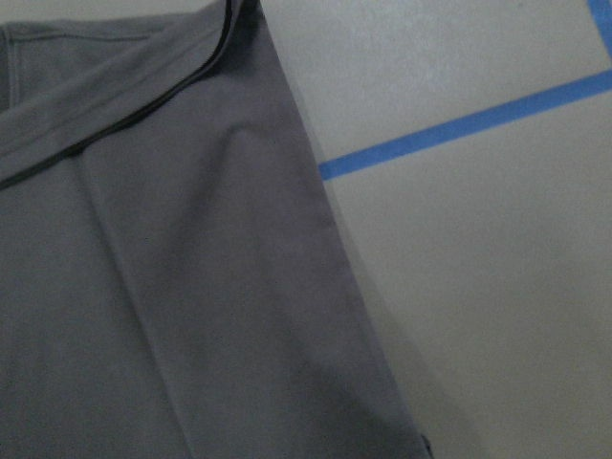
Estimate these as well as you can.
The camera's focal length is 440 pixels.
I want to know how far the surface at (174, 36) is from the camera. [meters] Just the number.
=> 0.253
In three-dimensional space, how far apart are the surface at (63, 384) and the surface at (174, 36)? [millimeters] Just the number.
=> 205
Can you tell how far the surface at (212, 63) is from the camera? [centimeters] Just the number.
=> 24.6
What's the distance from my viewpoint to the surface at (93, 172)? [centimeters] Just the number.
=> 25.3
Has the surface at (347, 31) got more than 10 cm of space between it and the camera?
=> Yes.
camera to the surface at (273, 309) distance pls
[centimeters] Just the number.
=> 22.6
